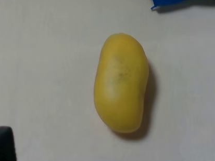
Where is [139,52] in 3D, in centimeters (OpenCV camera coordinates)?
(3.7, -3.2, 36.5)

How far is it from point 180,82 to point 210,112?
55 mm

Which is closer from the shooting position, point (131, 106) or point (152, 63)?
point (131, 106)

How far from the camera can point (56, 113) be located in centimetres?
40.5

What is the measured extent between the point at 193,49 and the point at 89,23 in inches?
6.39

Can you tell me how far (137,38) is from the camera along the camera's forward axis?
1.517 ft

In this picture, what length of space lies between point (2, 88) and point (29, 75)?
0.128ft

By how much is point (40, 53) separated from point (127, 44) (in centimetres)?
15.5

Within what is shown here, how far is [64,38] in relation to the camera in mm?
473

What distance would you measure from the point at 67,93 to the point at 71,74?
31 millimetres

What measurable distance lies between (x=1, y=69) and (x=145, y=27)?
0.216 metres

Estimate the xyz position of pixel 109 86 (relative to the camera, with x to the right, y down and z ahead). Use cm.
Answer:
(0.2, 0.6, 34.4)

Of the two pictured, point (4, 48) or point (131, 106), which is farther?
point (4, 48)

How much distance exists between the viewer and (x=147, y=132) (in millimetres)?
375

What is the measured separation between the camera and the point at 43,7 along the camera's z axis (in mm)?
514

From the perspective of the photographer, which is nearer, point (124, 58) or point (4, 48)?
point (124, 58)

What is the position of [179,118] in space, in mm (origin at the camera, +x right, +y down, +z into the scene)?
(86, 46, 380)

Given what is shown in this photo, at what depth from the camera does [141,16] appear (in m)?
0.488

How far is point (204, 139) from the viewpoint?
14.24 inches

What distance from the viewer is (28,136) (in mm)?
391

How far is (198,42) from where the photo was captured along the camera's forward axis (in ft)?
1.467
